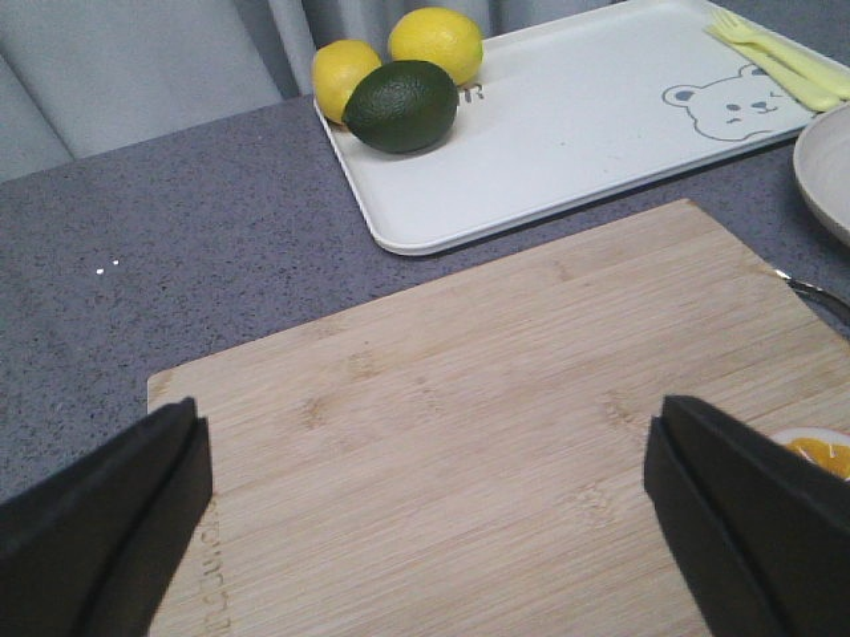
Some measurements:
Input: In the photo, does the plate at <821, 151> appear to the left of the hand? Reply YES or NO.
Output: NO
Input: How far away along the pointing direction is the plate at <821, 151> from the gripper fingertips? Use m.
Output: About 0.325 m
Input: Question for the scene: gripper goes 0.4 m ahead in its facing direction — is the wooden cutting board at <429, 447> still beyond it? Reply YES or NO.
Output: NO
Input: What up/down adjustment of the end effector, in its own frame, centers it on the plate at <821, 151>? Use m.
Output: Up: 0.008 m
